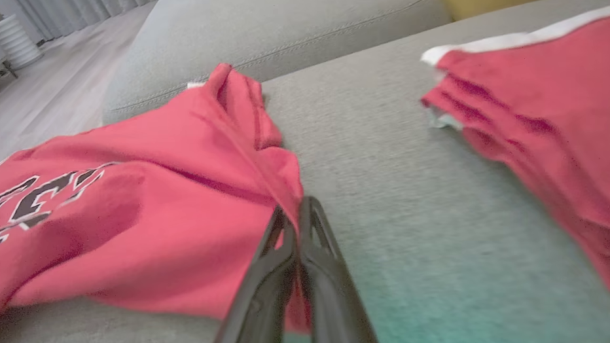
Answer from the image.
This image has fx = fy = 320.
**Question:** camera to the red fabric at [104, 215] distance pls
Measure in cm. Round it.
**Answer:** 15 centimeters

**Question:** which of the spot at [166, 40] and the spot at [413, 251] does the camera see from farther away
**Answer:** The spot at [166, 40]

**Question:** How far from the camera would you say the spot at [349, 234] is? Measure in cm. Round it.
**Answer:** 13 centimeters

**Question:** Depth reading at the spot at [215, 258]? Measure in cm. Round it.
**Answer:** 12 centimeters

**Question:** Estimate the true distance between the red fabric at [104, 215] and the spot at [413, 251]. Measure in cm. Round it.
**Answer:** 14 centimeters

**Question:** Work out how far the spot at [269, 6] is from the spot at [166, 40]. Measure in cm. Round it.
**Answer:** 18 centimeters

